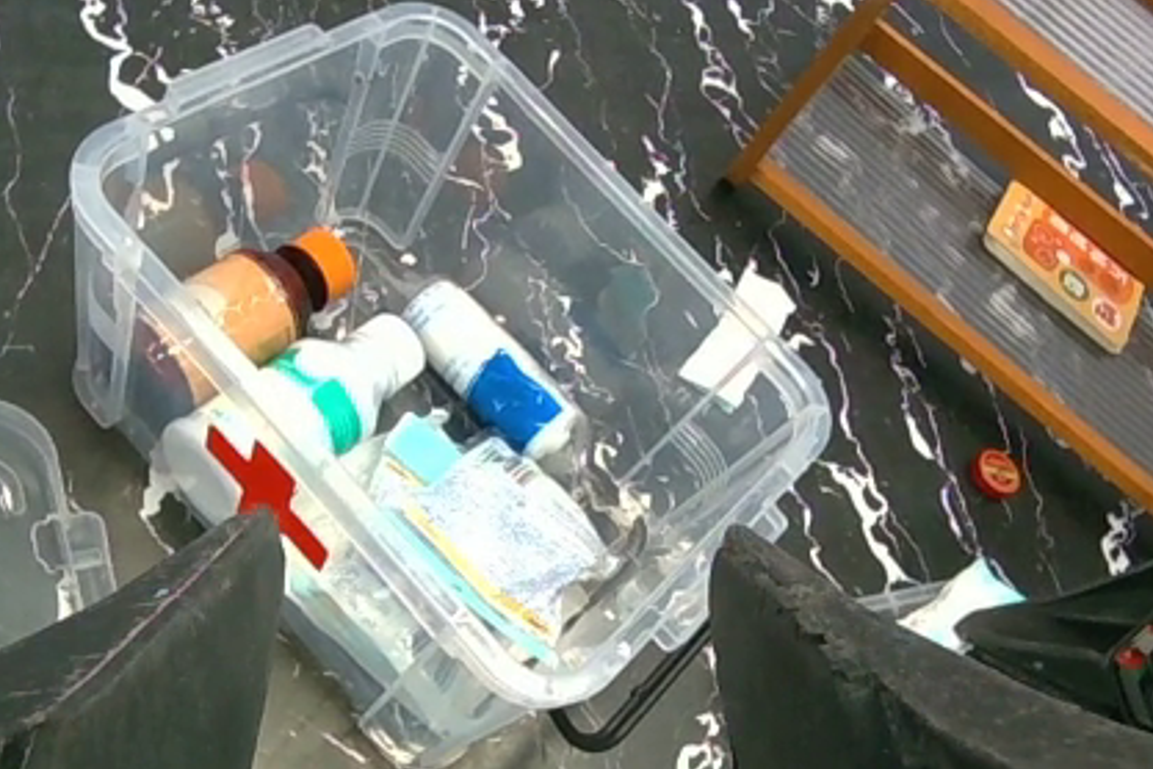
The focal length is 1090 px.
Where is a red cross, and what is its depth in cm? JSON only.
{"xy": [255, 471], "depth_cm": 33.6}
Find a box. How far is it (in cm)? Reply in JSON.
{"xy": [391, 128], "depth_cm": 42.6}
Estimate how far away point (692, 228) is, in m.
0.564
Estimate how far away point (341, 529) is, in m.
0.312
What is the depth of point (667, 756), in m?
0.419
